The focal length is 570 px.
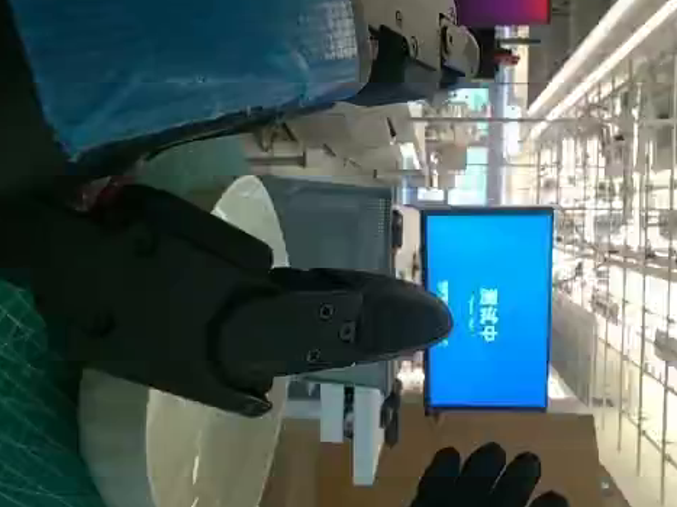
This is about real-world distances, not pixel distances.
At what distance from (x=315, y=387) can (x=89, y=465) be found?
52.93 inches

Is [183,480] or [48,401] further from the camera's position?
[183,480]

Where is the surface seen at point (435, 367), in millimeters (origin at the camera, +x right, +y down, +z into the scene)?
(307, 356, 1791)

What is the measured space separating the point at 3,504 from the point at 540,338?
1652 millimetres

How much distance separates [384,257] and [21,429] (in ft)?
3.39

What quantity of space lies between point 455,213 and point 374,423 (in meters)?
0.65

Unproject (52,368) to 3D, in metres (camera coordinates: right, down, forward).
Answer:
(-0.139, 0.056, 0.289)

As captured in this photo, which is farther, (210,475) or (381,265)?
(381,265)

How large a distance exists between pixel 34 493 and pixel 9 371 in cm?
6.4

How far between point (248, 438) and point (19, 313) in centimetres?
25.0

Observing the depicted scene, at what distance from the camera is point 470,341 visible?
1757 mm

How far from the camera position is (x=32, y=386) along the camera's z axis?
10.87 inches

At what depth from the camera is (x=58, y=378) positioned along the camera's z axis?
295 millimetres

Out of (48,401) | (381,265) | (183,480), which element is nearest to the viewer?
(48,401)

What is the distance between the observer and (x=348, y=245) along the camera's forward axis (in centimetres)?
129.0

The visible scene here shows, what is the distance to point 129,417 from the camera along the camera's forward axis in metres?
0.27

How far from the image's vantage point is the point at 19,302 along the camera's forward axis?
26.4 centimetres

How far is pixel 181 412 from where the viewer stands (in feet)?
1.40

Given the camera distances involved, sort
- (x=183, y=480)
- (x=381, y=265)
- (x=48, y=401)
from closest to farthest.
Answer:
1. (x=48, y=401)
2. (x=183, y=480)
3. (x=381, y=265)

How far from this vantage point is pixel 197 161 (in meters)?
0.44

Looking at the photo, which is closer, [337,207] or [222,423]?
[222,423]

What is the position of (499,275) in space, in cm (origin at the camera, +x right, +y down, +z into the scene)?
(48.4, 6.7, 168.8)

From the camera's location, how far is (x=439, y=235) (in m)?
1.68
